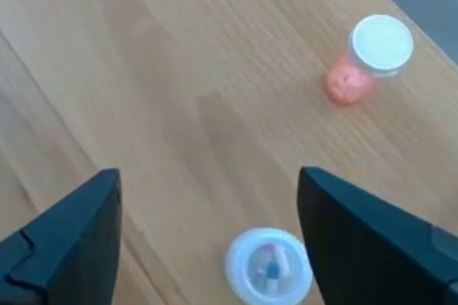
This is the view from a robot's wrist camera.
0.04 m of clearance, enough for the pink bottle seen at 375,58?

Yes.

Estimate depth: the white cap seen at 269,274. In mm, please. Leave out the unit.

190

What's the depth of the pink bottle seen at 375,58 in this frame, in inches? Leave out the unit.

8

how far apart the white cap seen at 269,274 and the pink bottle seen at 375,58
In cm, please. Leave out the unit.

10

